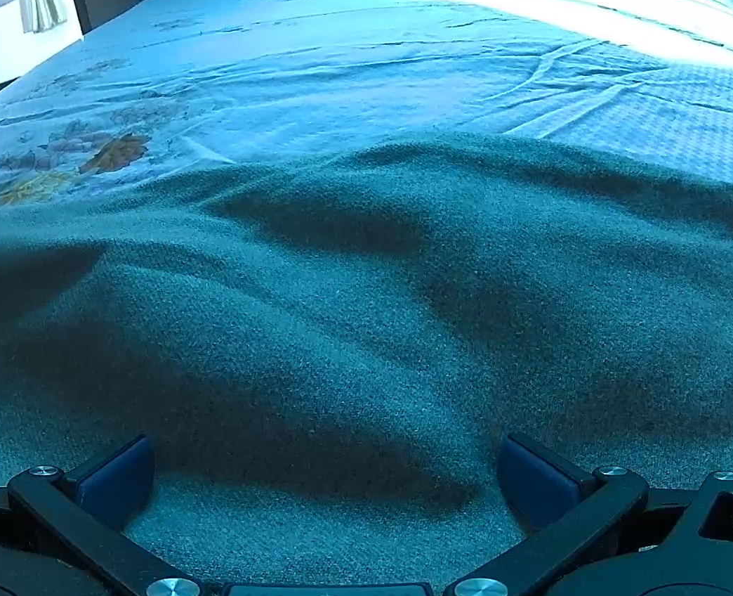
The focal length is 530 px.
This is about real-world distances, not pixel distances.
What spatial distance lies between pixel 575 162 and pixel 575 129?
0.307 feet

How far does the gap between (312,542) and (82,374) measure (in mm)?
95

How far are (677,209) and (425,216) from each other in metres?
0.123

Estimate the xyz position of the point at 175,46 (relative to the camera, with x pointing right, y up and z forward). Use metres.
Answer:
(-0.253, 0.346, 0.625)

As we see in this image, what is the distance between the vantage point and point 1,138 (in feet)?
1.430

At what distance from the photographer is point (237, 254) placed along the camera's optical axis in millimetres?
198

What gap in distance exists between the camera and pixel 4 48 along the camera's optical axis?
9.061 feet

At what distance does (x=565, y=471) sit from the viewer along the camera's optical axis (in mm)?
105

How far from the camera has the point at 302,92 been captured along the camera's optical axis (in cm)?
40.4

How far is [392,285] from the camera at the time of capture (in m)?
0.188

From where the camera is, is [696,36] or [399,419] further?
[696,36]

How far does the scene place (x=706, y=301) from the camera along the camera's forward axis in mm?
170

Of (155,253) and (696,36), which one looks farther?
(696,36)

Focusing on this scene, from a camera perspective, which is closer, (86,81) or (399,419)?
(399,419)

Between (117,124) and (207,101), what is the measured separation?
0.086m

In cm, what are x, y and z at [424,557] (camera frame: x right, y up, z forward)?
(1.5, -6.3, 11.6)

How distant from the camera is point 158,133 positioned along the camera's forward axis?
0.388 meters

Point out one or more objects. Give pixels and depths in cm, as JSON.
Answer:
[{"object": "bed sheet", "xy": [399, 60], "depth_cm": 43.6}]
